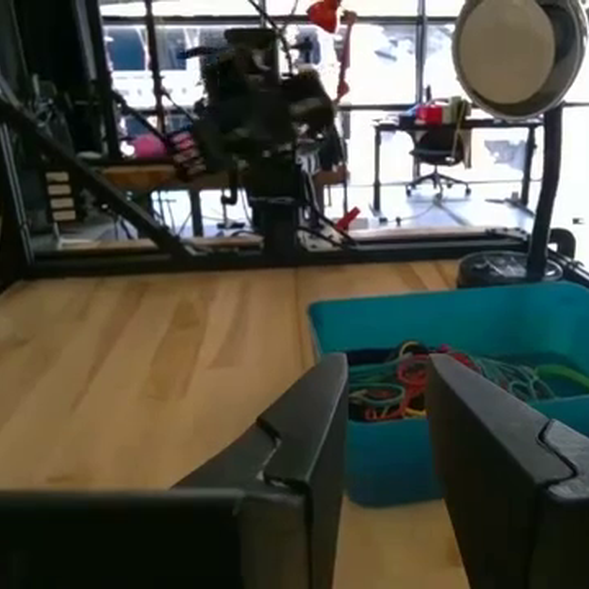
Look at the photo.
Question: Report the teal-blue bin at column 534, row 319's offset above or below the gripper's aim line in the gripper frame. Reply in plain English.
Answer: In gripper coordinates, the vertical correction needed to align with the teal-blue bin at column 534, row 319 is 14.5 centimeters down.

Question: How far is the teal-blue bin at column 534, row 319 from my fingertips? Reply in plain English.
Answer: The distance from the fingertips to the teal-blue bin at column 534, row 319 is 42.9 centimeters.

